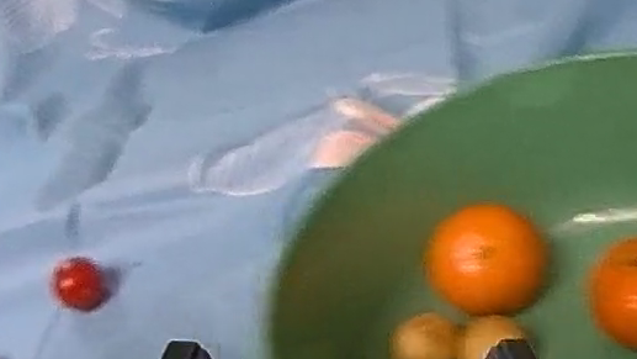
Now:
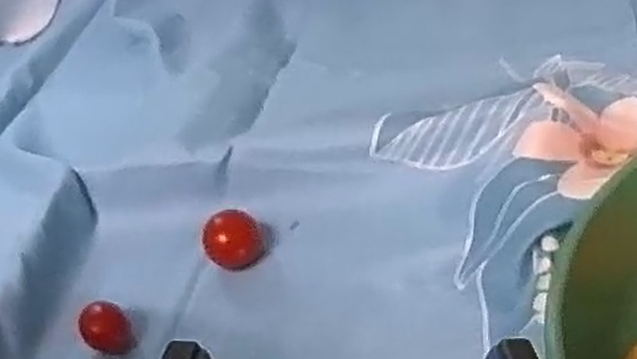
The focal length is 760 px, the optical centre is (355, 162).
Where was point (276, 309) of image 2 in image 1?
[120, 338]
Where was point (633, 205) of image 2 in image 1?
[390, 189]
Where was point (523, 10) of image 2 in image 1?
[353, 37]
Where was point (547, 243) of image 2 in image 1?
hidden
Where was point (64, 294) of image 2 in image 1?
out of view
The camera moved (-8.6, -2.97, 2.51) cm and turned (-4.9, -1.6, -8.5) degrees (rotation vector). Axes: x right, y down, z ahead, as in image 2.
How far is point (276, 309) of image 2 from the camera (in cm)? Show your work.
In image 1: (120, 338)
Lens distortion: too large to triangulate
Depth by eye ≈ 35.9 cm
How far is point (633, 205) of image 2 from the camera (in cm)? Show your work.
In image 1: (390, 189)
Lens distortion: too large to triangulate
Depth by eye ≈ 27.0 cm
